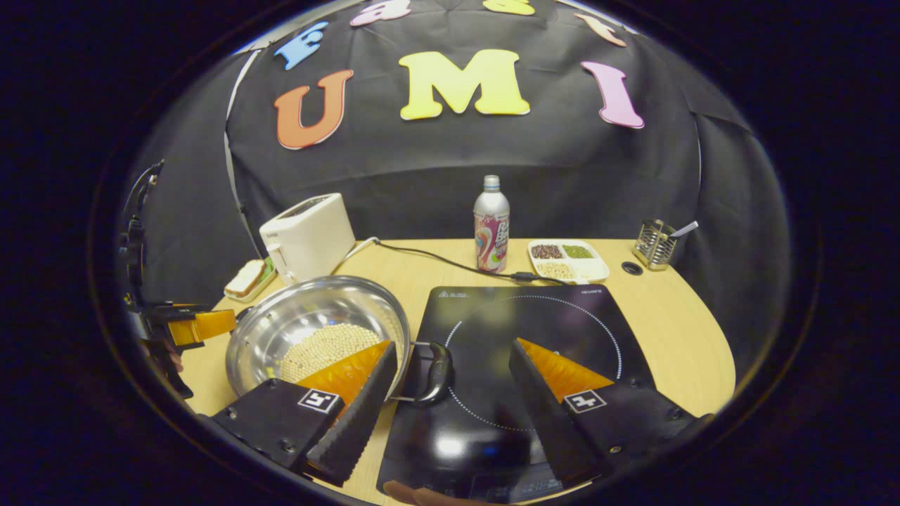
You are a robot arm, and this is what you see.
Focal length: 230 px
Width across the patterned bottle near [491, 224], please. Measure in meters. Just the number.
0.062
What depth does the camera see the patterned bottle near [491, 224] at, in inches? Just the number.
15.0
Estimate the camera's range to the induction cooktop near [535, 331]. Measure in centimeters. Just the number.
24.5
